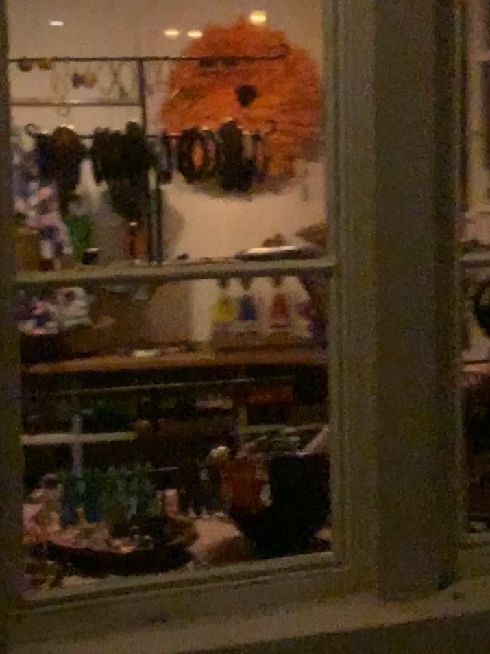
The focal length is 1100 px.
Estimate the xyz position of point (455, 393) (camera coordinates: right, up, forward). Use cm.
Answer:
(35, -11, 185)

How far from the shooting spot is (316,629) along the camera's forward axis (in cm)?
170

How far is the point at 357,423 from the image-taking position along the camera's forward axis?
1.79 m

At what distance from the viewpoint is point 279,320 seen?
4.61m

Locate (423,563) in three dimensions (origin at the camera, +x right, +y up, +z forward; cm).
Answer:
(29, -37, 180)

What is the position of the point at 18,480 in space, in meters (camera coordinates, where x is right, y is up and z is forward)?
(-0.33, -0.22, 1.63)

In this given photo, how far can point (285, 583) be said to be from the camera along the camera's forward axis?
1763 mm

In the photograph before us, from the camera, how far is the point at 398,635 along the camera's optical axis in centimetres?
174

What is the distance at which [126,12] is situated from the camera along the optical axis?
4547mm

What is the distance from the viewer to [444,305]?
5.88 ft

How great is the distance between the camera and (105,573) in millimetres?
1744

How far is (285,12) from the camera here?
4.61 m
